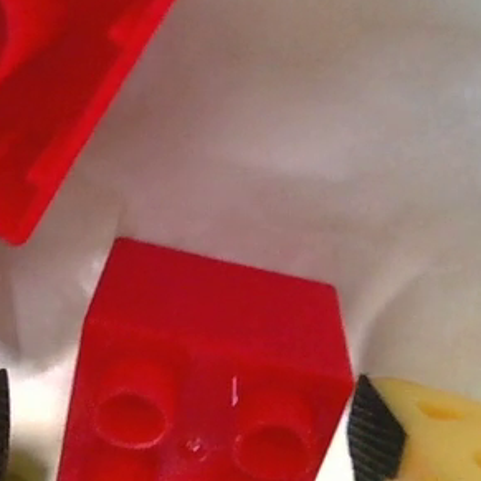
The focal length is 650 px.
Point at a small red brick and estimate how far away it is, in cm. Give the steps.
Pixel: (207, 389)
Opposite edges: (75, 378), (333, 437)
Size in the image = √((333 − 75)² + (437 − 378)²) = 265 px
Physical size ≈ 3.0 cm
Depth = focal length × physical size ÷ size in the image = 650 × 3.0 ÷ 265 = 7.4 cm
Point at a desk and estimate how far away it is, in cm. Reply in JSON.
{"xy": [438, 9], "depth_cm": 7.3}
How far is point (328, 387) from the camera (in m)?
0.07
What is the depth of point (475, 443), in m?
0.07
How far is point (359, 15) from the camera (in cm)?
7.4
